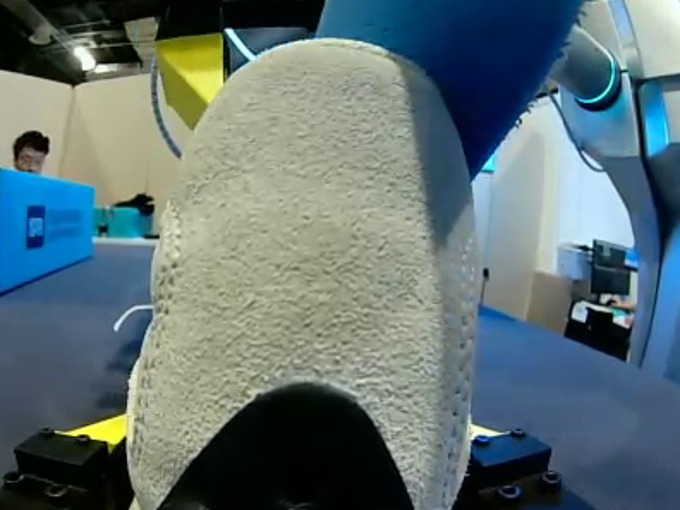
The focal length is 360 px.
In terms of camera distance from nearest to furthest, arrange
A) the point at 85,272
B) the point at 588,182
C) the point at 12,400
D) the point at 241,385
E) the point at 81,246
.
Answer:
the point at 241,385 → the point at 12,400 → the point at 85,272 → the point at 81,246 → the point at 588,182

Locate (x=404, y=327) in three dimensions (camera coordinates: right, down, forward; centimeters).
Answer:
(1.0, 1.1, 5.7)

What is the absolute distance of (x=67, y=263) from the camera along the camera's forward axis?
18.26 inches

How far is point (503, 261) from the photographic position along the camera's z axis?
2.750 metres

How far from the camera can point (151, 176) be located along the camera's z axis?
7.128 ft

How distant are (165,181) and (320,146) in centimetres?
246.2

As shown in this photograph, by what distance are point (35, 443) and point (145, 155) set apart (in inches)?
100.61

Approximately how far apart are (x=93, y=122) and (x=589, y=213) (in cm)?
390.1

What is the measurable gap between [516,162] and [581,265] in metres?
0.990

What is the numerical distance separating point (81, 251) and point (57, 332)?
398 mm

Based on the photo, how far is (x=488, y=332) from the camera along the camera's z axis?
37.9cm

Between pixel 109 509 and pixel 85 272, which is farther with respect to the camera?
pixel 85 272

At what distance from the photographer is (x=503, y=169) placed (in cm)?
271.0

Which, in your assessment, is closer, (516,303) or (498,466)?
(498,466)

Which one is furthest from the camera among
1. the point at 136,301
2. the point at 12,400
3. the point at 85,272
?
the point at 85,272

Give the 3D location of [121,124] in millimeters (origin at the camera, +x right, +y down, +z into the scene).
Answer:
(-1517, -968, 2130)

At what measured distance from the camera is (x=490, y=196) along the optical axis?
8.777 feet

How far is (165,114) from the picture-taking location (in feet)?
7.023

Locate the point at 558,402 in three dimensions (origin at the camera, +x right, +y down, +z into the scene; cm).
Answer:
(15.5, 9.6, 20.3)

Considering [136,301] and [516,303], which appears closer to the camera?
[136,301]

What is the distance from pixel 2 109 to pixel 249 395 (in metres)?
2.891

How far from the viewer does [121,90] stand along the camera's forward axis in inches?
83.58

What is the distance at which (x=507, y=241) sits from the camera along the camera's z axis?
9.009 feet
